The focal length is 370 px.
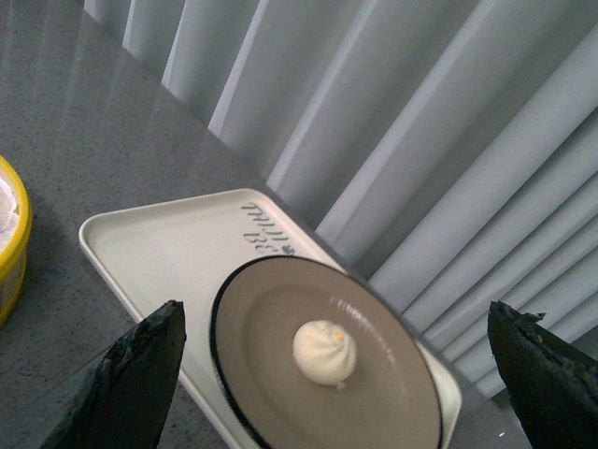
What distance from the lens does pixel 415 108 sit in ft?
1.441

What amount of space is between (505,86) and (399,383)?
0.340m

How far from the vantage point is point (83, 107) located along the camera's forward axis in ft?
1.771

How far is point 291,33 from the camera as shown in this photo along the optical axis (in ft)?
1.740

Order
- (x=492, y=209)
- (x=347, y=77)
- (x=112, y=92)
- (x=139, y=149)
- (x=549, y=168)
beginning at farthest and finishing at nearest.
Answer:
(x=112, y=92), (x=139, y=149), (x=347, y=77), (x=492, y=209), (x=549, y=168)

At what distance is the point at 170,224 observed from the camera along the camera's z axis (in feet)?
1.406

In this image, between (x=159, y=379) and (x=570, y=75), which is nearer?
(x=159, y=379)

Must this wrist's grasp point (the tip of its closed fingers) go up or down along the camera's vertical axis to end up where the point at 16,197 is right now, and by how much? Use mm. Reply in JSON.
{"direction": "up", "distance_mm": 44}

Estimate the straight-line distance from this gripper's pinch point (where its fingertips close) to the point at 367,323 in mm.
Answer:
311

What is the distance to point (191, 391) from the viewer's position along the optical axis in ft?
0.926

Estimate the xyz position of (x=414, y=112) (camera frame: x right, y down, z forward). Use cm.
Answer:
(13.6, -13.8, 44.0)

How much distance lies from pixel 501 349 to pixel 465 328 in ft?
1.416

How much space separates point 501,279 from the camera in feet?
1.418

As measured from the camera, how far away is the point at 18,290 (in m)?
0.275

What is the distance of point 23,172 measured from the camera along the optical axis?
0.385 metres

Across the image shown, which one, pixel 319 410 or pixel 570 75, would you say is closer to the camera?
pixel 319 410

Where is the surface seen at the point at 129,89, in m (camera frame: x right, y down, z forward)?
(-0.304, -0.250, 0.661)

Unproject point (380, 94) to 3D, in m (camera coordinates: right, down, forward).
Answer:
(0.106, -0.176, 0.485)

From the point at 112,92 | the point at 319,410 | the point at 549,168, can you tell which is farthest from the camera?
the point at 112,92

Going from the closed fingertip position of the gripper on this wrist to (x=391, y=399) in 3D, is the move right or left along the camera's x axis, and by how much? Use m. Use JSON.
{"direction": "right", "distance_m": 0.076}

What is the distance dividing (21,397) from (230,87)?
0.503m

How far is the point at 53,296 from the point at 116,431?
0.280m

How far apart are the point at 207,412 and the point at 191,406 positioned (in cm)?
1.7

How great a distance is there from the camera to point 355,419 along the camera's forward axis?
0.309 meters

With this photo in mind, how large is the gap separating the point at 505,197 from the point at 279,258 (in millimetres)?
257

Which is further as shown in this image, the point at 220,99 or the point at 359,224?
the point at 220,99

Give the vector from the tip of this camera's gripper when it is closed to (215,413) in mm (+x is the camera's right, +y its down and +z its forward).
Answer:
(-70, 114, 174)
